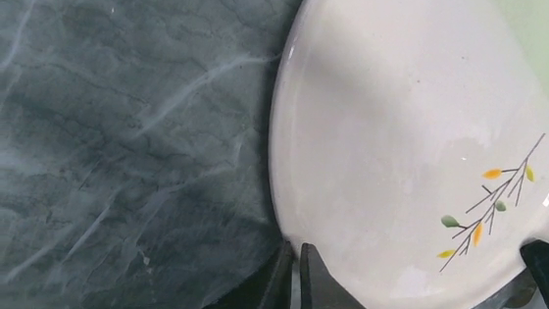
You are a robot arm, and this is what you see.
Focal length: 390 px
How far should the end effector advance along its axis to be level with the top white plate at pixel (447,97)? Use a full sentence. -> Along where the gripper points, the separation between its tips and the top white plate at pixel (447,97) is 6.5 centimetres.
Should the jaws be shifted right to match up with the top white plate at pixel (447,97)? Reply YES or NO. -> YES.
